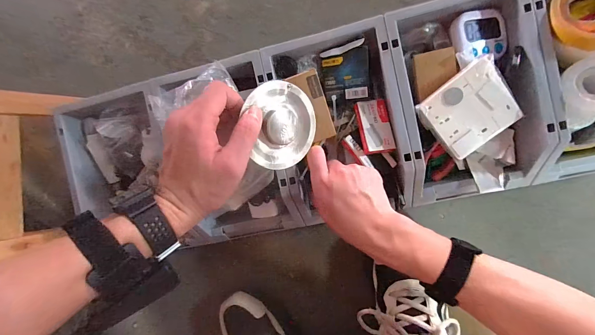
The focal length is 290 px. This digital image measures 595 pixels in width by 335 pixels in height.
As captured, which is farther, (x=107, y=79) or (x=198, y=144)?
(x=107, y=79)

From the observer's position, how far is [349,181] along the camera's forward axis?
335 millimetres

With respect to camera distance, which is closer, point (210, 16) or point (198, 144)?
point (198, 144)

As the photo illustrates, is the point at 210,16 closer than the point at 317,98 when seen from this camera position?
No

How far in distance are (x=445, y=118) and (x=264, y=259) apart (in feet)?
1.151

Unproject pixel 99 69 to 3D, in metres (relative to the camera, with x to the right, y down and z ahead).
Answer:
(-0.361, -0.179, 0.530)

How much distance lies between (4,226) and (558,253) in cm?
78.8

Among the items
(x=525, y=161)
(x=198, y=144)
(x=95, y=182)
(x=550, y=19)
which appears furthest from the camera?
(x=95, y=182)

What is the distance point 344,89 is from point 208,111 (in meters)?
0.201

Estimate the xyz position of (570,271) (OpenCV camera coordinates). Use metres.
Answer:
(0.402, 0.152, 0.428)

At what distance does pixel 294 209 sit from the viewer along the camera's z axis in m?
0.399

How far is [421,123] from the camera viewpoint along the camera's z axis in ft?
1.141

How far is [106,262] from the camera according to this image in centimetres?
21.6

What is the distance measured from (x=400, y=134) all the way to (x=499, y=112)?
11.4cm

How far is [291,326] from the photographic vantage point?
0.468m

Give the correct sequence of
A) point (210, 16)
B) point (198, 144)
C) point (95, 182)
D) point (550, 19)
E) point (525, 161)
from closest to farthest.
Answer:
1. point (198, 144)
2. point (550, 19)
3. point (525, 161)
4. point (95, 182)
5. point (210, 16)

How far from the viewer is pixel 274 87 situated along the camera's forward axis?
0.281 m

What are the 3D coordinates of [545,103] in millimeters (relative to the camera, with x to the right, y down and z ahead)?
(278, -71, 325)

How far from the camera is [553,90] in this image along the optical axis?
324mm

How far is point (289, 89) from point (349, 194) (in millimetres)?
134

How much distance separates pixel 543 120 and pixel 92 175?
61.0 cm

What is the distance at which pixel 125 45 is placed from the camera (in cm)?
51.7

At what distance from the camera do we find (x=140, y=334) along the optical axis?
520 mm
